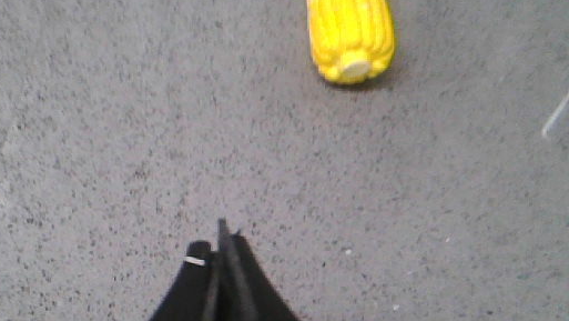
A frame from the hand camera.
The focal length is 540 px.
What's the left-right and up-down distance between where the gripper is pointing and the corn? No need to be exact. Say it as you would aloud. right by eight centimetres, up by two centimetres
